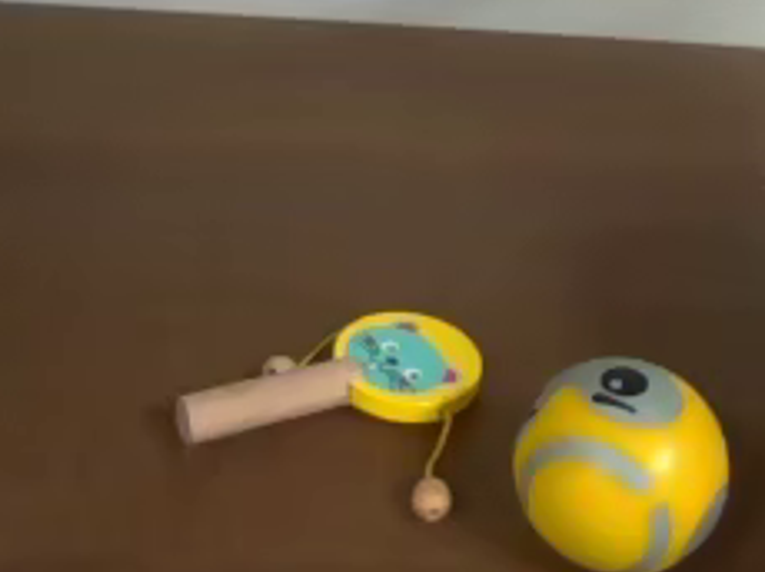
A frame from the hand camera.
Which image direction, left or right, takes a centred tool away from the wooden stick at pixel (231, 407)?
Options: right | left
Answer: right
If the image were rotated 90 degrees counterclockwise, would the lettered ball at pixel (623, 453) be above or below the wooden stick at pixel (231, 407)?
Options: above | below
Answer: above
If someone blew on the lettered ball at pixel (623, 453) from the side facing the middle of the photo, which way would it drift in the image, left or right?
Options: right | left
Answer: right
